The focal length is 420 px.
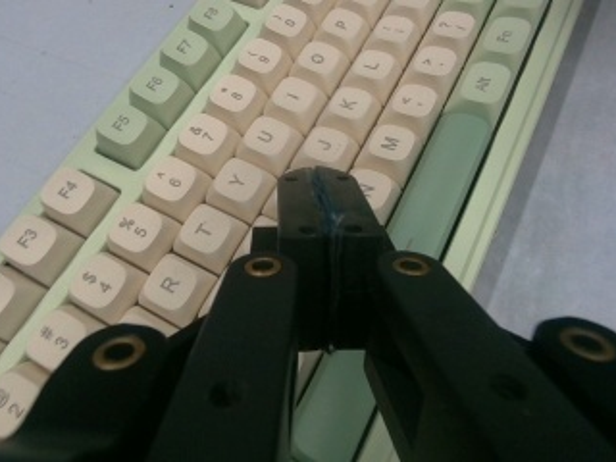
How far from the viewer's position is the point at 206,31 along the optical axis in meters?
0.15

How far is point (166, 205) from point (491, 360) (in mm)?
102

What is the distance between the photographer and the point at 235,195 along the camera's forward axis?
0.13m

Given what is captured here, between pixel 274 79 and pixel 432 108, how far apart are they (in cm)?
5.5

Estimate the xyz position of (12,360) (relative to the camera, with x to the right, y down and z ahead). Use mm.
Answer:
(-83, 36, 113)

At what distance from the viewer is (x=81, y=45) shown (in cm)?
21.7

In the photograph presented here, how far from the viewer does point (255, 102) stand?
14.4cm

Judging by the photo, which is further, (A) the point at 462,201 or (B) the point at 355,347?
(A) the point at 462,201

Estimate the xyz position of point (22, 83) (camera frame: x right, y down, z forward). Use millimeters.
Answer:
(-148, -76, 209)

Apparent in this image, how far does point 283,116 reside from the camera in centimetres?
14.3

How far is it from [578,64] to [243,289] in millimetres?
181

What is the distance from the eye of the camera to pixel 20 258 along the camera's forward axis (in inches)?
4.71

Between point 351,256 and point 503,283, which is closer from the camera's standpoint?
point 351,256

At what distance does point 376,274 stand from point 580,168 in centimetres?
12.1

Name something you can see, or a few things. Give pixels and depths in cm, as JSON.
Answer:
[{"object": "letter keys", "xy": [258, 145], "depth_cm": 13.7}]

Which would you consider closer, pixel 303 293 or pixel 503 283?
pixel 303 293

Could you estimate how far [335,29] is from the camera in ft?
0.51

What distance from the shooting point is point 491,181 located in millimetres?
135
